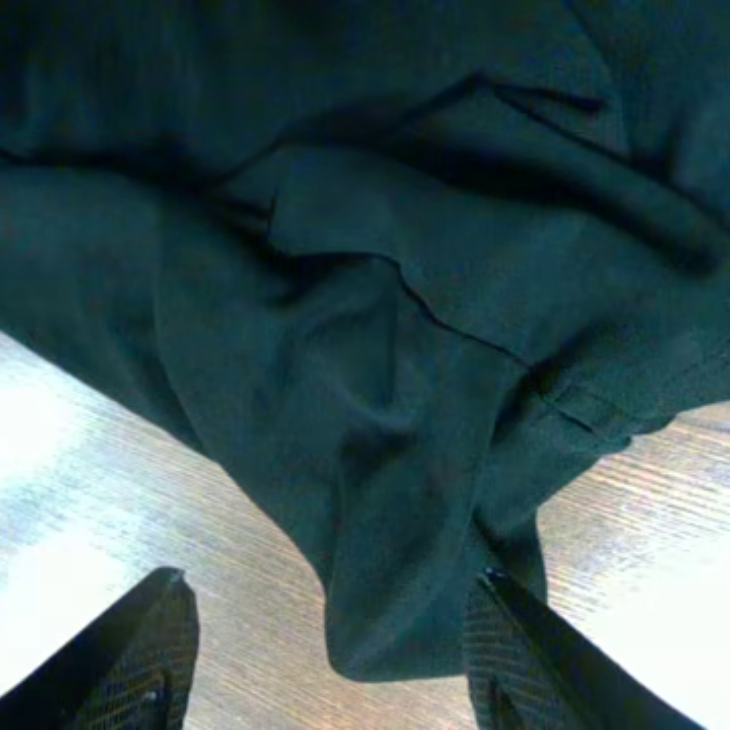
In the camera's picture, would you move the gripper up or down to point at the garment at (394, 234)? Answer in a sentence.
To point straight at the garment at (394, 234), the robot's hand shifts in its camera picture up.
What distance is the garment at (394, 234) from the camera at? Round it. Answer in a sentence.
Measured from the camera, the garment at (394, 234) is 8 inches away.
